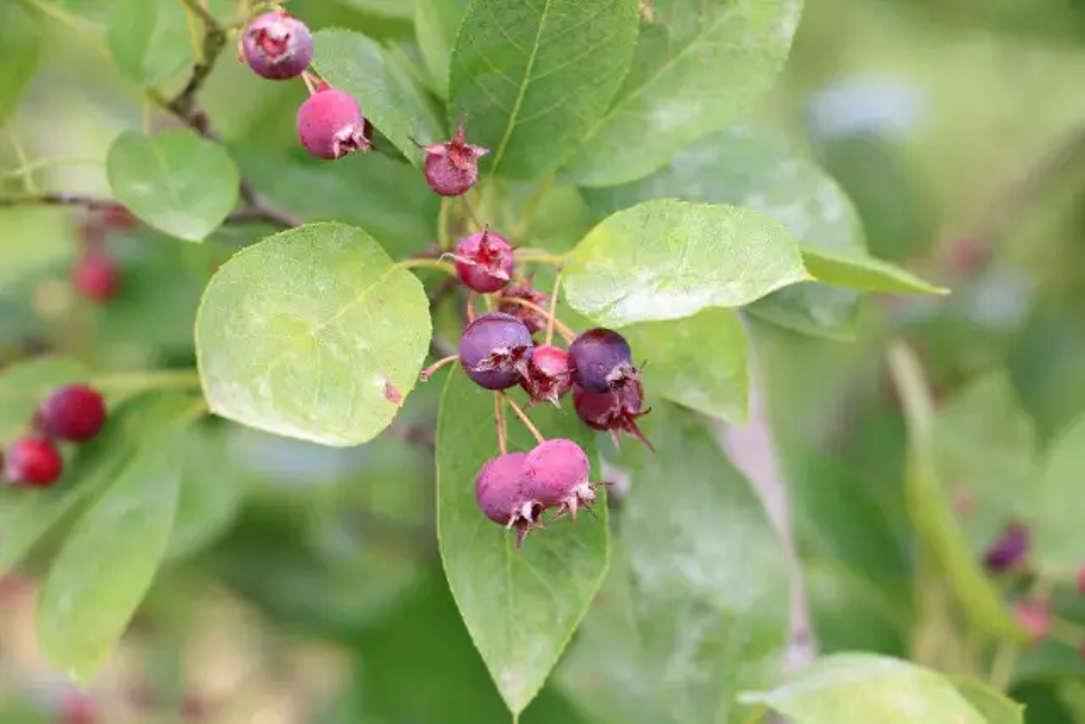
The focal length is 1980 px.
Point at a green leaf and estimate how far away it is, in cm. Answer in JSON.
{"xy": [489, 556], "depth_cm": 28.4}
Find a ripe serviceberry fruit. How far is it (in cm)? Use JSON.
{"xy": [507, 495], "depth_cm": 27.0}
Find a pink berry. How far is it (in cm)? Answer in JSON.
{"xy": [331, 124], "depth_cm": 26.9}
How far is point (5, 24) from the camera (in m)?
0.330
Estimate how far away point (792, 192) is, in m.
0.335
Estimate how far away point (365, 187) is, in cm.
37.1
